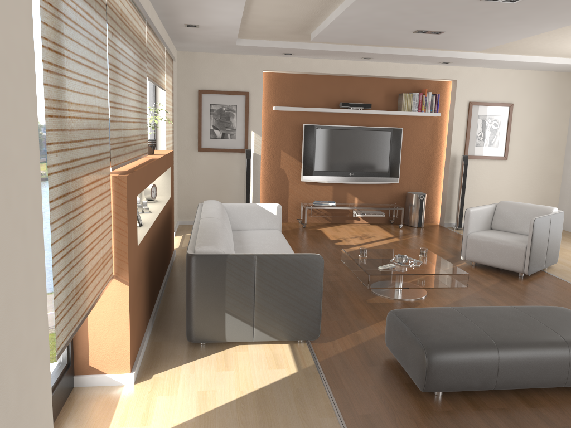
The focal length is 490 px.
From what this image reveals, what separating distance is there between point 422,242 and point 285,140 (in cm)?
257

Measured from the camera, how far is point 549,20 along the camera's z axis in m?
4.43

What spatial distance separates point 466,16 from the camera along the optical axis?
4.39m

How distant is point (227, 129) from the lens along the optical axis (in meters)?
7.27

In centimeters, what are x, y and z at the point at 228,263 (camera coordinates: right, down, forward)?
(-37, 32, 323)

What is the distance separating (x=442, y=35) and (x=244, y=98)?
9.87 feet

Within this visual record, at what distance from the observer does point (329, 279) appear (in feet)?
16.3

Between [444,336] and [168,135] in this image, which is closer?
[444,336]

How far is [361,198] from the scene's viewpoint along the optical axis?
26.3 feet

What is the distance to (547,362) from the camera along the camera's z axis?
279 cm

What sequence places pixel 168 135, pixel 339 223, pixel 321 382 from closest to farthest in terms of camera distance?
pixel 321 382 → pixel 168 135 → pixel 339 223

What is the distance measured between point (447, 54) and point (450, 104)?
49.9 inches

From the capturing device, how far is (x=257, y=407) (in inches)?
104

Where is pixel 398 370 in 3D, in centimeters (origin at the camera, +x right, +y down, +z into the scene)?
(72, 99, 312)

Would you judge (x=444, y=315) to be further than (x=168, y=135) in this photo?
No

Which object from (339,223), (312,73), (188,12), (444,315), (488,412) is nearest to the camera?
(488,412)

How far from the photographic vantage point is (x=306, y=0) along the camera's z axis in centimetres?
432

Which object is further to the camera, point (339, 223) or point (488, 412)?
point (339, 223)

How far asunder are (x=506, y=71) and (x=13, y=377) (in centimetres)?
802

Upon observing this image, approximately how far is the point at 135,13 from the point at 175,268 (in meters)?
2.63

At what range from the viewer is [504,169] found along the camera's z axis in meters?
7.98

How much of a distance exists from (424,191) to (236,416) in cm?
627

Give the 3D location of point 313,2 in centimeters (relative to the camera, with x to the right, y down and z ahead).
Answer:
(25, -188, 439)
